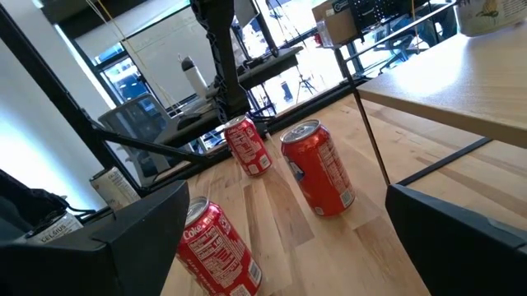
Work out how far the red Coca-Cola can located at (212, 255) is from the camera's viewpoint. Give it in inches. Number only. 10.6
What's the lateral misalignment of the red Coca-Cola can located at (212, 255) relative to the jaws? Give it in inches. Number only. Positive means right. -2.7
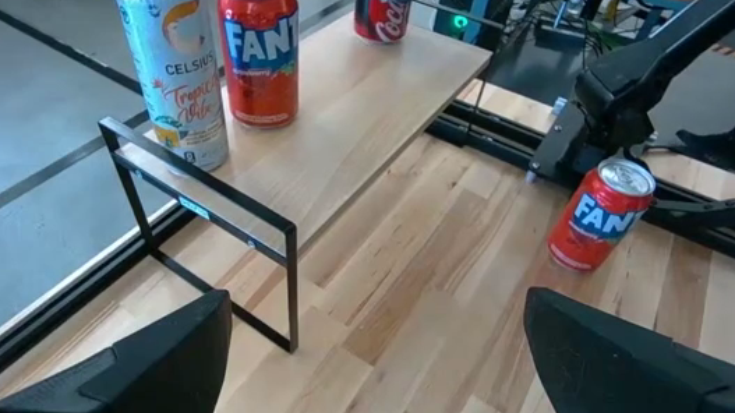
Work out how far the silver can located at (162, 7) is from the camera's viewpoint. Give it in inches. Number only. 10.8
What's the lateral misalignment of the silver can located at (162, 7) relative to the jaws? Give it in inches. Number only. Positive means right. -4.7
